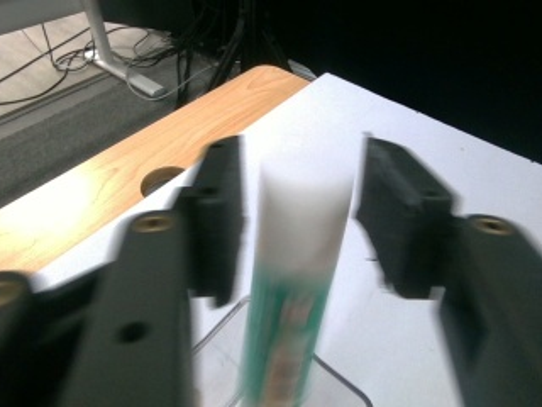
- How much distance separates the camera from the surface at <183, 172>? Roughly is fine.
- Depth: 33 centimeters.
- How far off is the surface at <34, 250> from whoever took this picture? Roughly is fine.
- 29 centimeters.
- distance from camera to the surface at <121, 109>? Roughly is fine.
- Approximately 142 centimeters.
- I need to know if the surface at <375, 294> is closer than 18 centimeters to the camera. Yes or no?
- no
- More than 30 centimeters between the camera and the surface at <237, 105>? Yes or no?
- yes
